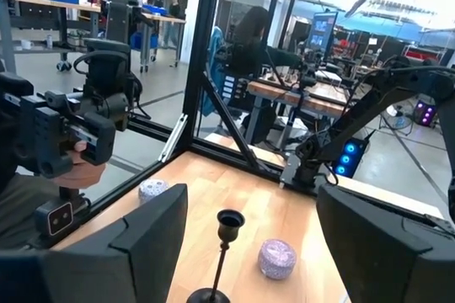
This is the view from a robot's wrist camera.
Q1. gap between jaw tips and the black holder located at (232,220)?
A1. 218 millimeters.

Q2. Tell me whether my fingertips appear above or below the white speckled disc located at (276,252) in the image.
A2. Above.

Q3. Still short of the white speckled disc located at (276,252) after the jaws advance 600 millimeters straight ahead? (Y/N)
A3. N.

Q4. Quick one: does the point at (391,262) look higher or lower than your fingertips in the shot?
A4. Lower.

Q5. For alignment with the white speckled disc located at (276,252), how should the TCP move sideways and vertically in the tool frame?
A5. Right: 68 millimeters, then down: 267 millimeters.

